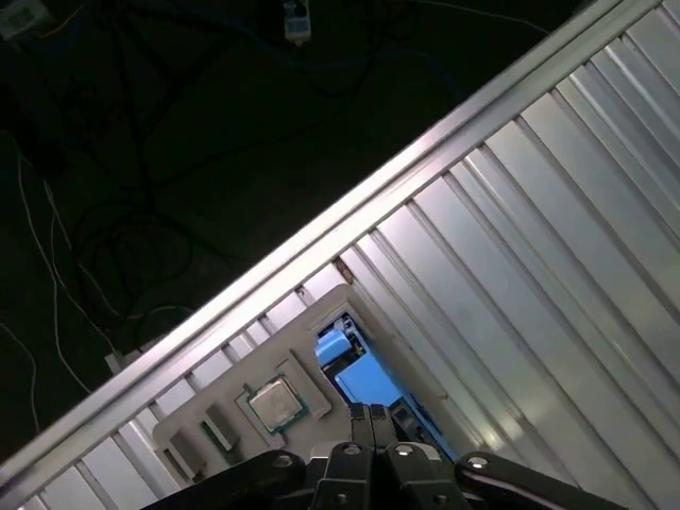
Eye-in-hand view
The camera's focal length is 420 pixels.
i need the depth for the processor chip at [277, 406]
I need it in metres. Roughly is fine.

0.33 metres, roughly.

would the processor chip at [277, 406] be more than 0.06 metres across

No.

